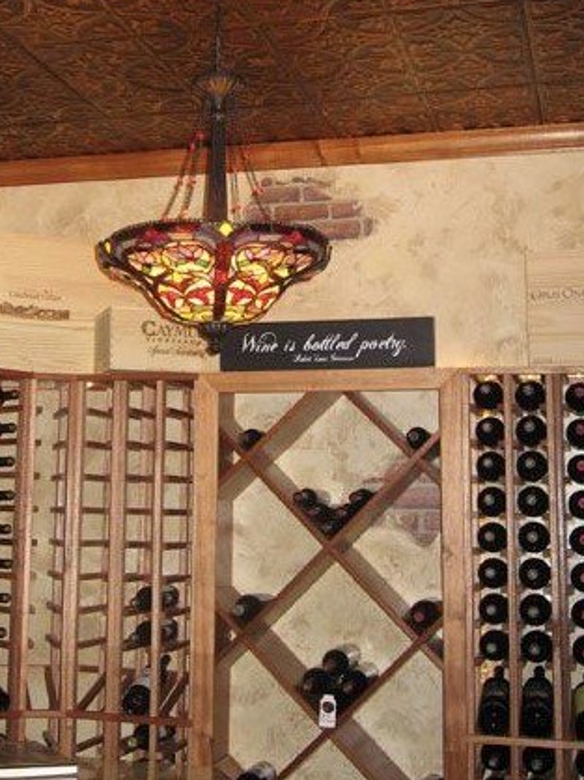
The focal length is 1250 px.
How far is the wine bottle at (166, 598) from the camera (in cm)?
466.8
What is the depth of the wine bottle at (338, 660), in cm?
458.2
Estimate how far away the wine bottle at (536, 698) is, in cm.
416.4
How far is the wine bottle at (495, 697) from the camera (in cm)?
419.1
